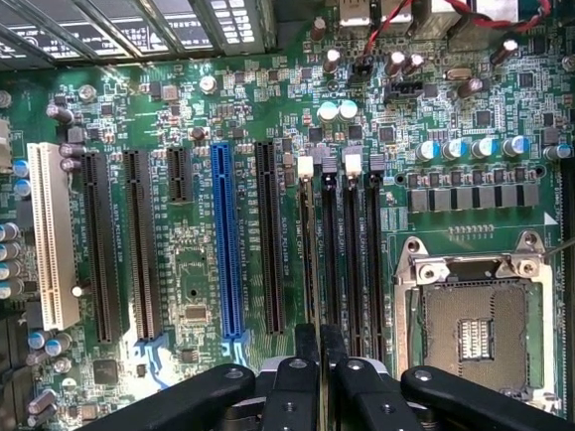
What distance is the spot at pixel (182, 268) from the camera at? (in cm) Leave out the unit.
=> 19.2
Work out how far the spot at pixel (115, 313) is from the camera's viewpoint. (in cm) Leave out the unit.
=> 18.9
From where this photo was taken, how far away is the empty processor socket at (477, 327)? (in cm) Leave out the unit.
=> 18.8
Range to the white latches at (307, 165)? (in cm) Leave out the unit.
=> 17.2
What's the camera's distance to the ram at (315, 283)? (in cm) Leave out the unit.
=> 18.4
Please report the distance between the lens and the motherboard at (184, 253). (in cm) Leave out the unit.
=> 19.2
